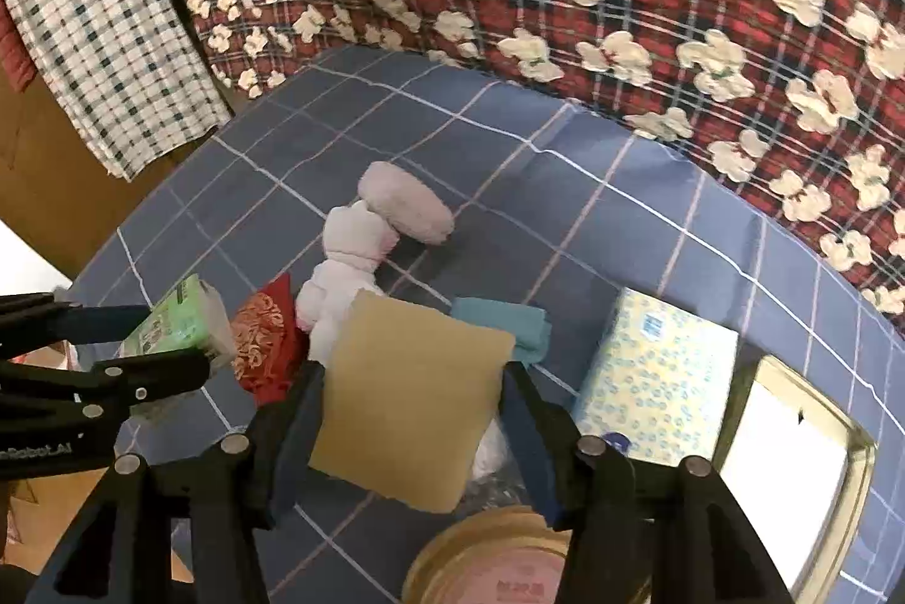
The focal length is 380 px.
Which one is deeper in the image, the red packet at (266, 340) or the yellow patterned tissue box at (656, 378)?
the red packet
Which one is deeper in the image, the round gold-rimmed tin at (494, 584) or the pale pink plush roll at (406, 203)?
the pale pink plush roll
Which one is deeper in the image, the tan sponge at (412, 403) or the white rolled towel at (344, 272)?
the white rolled towel
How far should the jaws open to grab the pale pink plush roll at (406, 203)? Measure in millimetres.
39 mm
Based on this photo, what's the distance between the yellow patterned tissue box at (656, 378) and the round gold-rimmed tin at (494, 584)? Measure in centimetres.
14.2 cm
